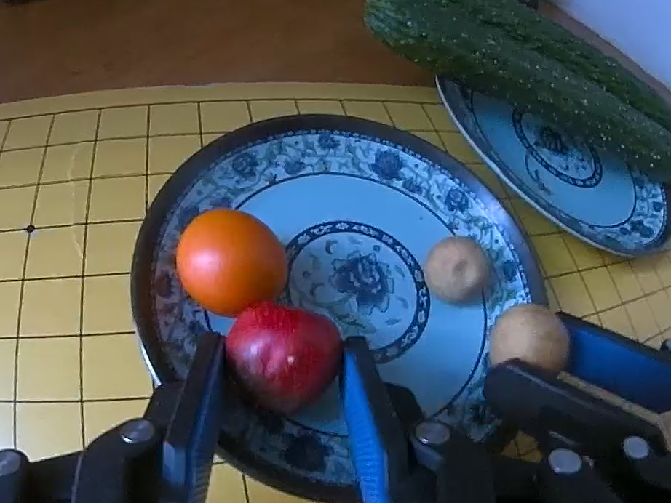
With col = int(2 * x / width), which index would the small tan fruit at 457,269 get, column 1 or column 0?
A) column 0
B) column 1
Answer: B) column 1
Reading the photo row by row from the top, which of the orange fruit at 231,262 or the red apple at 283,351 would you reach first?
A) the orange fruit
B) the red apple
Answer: A) the orange fruit
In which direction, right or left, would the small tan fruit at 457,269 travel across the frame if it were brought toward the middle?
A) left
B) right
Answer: A) left
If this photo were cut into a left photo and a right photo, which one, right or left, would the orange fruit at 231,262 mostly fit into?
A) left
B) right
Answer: A) left
